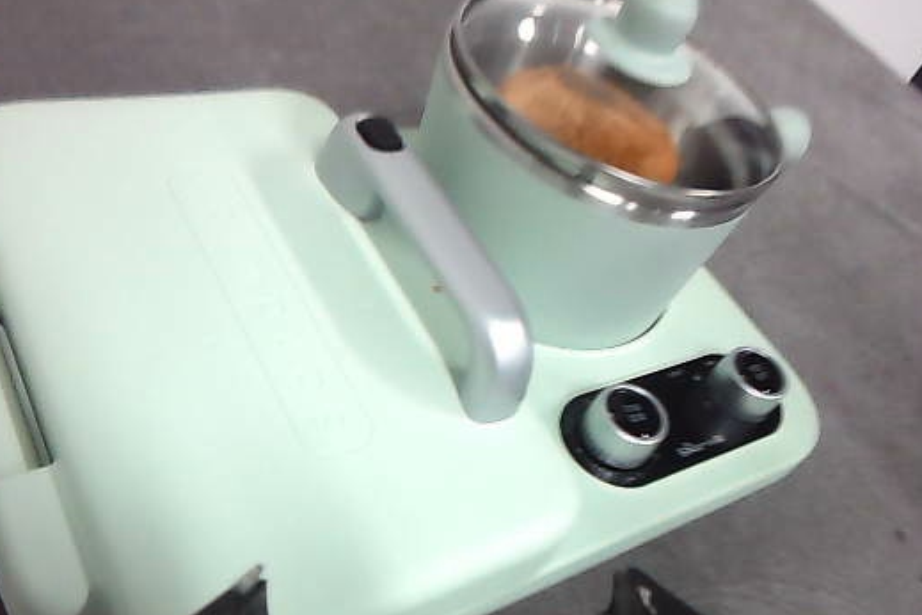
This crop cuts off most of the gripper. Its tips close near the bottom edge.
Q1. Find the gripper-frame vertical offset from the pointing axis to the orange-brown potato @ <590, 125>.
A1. 61 mm up

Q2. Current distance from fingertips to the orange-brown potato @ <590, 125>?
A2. approximately 289 mm

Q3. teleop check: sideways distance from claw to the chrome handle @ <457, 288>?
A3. 4 mm right

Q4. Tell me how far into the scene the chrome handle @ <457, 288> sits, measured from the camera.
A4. approximately 291 mm

